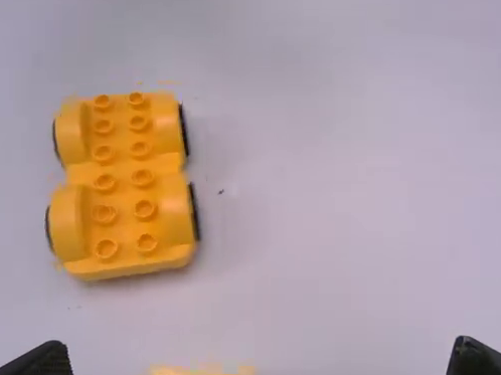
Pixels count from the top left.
Depth aside, aligning with the studded yellow block at pixel (121, 218) needs a move of 5.7 centimetres to the left and 0.0 centimetres up.
Along the gripper's pointing direction, the studded yellow block at pixel (121, 218) lies ahead of the fingertips by 7.8 centimetres.
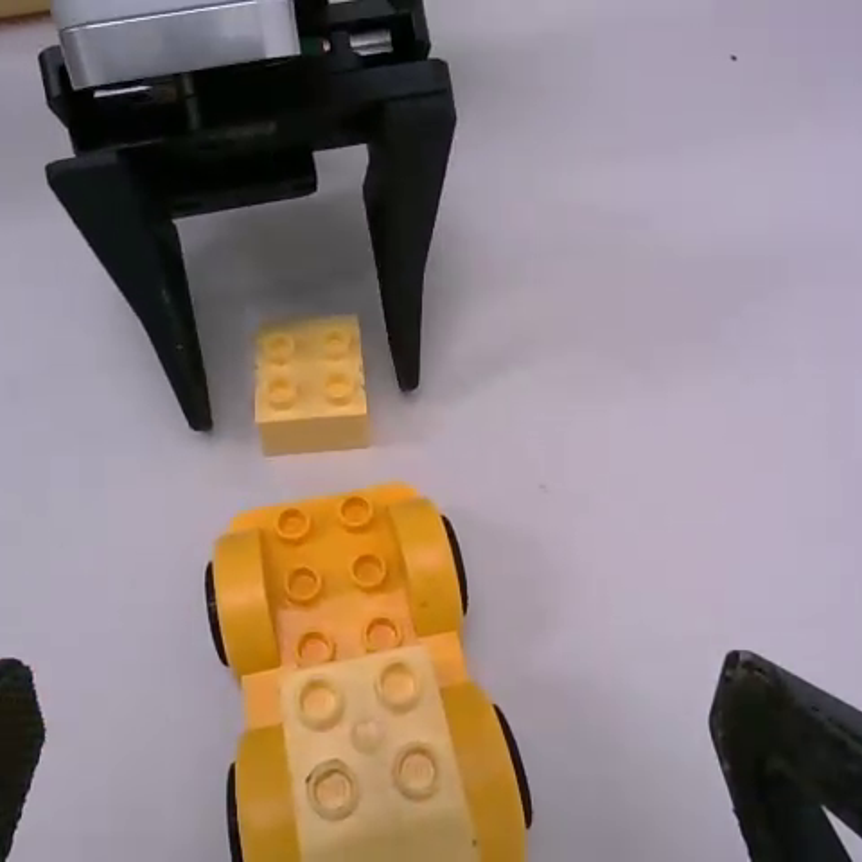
Depth aside, aligning with the black wheel at pixel (512, 744) needs a move of 2.9 centimetres to the right and 4.9 centimetres down.
Along the gripper's pointing direction, the light yellow block at pixel (307, 367) lies ahead of the fingertips by 12.4 centimetres.
